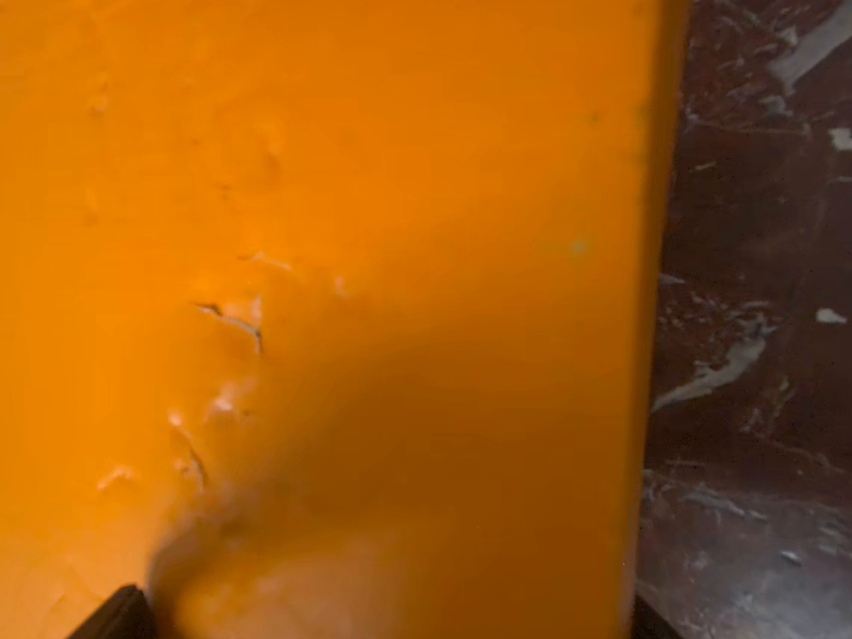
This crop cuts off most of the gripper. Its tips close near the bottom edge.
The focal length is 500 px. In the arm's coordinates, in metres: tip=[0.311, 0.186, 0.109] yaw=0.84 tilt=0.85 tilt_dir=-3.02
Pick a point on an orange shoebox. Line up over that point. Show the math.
Orange shoebox: pixel (208, 154)
Where the gripper would land: (373, 612)
Error right in the image ≈ -0.015 m
Error up in the image ≈ 0.078 m
Image right, in the arm's axes = (cos(yaw), sin(yaw)) = (cos(0.84), sin(0.84)) = (0.667, 0.745)
Image up, in the arm's axes = (-sin(yaw), cos(yaw)) = (-0.745, 0.667)
Move = error right × image right + error up × image up = -0.015 × (0.667, 0.745) + 0.078 × (-0.745, 0.667) = (-0.068, 0.041) m
New position = tip + move = (0.311, 0.186) + (-0.068, 0.041) = (0.243, 0.227) m
Length of the move = √((-0.068)² + 0.041²) = 0.079 m
Lined up to begin with (within 0.02 m)? 0.079 ≥ 0.02, so no
